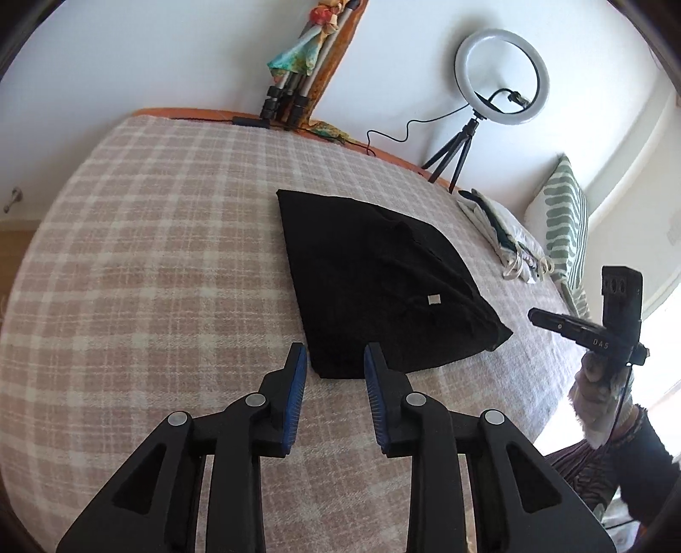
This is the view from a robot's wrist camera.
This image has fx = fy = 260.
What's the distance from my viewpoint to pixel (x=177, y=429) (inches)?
2.4 in.

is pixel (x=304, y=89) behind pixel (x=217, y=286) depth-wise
Yes.

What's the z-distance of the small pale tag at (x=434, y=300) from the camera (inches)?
10.4 in.

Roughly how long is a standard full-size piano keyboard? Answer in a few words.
About 1.2 metres

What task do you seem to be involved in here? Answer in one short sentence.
It looks like a black piece of fabric is being folded or straightened out.

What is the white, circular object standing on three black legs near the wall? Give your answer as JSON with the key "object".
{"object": "ring light"}

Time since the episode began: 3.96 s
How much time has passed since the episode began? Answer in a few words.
3.96 s

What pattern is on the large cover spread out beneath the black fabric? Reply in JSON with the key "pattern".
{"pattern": "plaid"}

